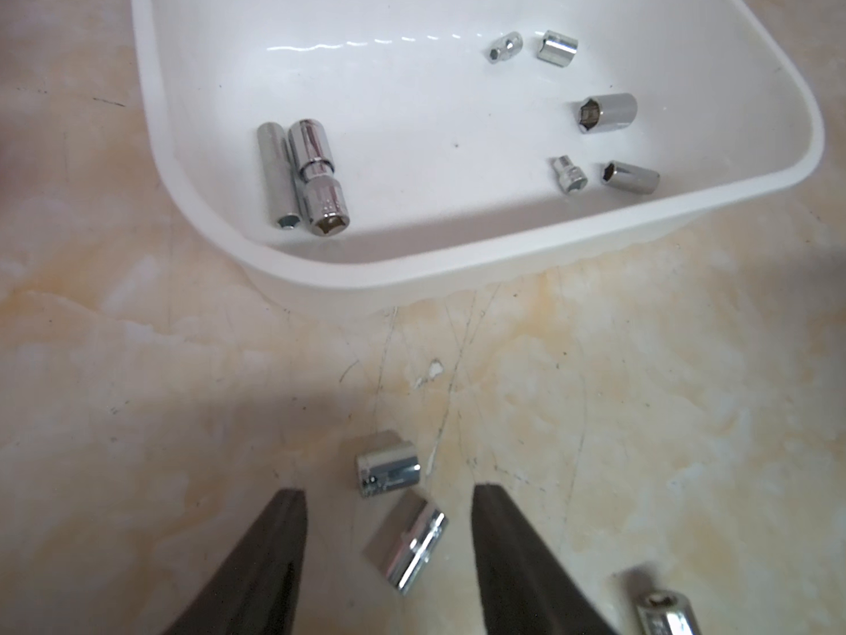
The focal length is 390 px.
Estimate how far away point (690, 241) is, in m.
0.21
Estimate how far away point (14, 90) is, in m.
0.17
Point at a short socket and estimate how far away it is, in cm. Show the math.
Position in the image: (608, 111)
Opposite edges: (578, 116), (637, 109)
Size in pixels = sqrt((637 - 578)^2 + (116 - 109)^2) = 59 px
Real size: about 3.2 cm
Depth = focal length * real size / size in pixels = 390 * 3.2 / 59 = 21.2 cm
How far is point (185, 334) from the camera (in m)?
0.14
